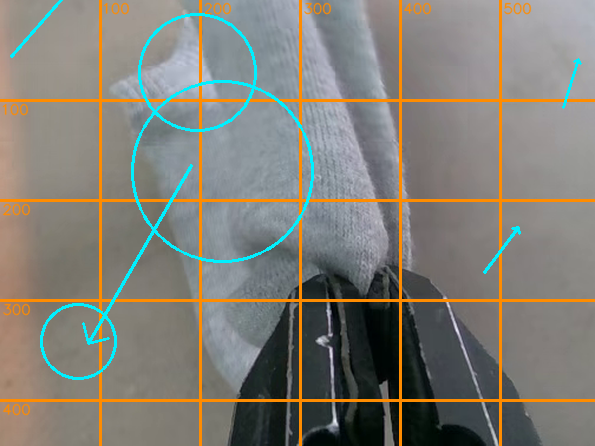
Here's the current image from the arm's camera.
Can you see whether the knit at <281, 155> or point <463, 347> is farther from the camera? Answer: The knit at <281, 155>.
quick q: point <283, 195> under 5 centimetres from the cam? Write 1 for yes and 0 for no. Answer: 0
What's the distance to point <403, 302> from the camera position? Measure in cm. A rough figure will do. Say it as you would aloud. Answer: Seven centimetres.
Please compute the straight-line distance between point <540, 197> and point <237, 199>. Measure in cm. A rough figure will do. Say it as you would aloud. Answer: Thirteen centimetres.
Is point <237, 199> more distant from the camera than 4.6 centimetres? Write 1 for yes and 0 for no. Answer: 1
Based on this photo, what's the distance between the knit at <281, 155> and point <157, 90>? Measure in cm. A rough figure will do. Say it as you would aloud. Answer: Eleven centimetres.
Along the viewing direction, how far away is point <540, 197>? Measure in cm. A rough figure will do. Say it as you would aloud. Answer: Eighteen centimetres.
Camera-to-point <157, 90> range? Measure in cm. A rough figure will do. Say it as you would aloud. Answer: Nineteen centimetres.
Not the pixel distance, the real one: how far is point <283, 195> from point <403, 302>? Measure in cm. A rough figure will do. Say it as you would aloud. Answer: Four centimetres.
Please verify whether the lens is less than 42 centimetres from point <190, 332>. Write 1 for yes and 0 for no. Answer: 1
